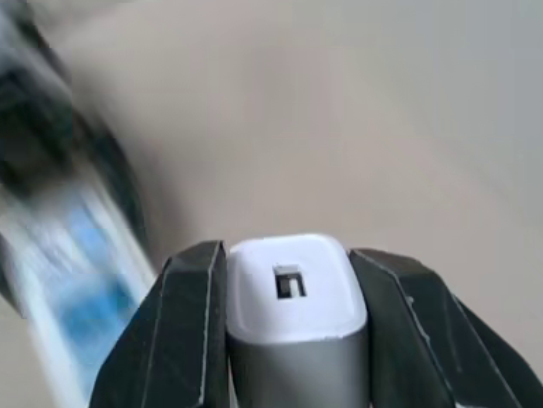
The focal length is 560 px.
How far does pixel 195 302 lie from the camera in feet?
0.241

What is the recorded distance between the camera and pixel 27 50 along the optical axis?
0.237 m

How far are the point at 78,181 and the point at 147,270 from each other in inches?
2.59

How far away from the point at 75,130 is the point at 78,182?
0.091 feet

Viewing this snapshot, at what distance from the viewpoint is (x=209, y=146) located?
1.150 feet

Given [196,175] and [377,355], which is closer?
[377,355]

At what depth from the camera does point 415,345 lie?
0.068 metres

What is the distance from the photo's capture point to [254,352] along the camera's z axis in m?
0.080

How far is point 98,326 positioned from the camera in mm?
248

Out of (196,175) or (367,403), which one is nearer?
(367,403)

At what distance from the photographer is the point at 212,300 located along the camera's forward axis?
0.075 metres

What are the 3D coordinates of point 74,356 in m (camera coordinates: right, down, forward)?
(-0.087, 0.067, 0.241)

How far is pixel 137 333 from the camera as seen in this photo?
0.067 meters

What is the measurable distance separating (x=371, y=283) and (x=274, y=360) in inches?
0.75

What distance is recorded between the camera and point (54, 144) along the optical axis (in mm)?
279

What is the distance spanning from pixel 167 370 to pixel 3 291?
9.20 inches

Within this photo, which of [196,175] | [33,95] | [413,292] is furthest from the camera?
[196,175]

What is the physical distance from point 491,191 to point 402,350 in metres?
0.294

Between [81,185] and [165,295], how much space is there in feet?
0.764

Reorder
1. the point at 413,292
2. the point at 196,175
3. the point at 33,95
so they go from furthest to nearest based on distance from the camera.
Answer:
the point at 196,175 > the point at 33,95 > the point at 413,292

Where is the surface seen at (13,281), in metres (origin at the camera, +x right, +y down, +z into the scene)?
(-0.124, 0.037, 0.261)

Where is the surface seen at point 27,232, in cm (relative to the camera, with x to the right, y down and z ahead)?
(-12.4, 1.4, 27.6)
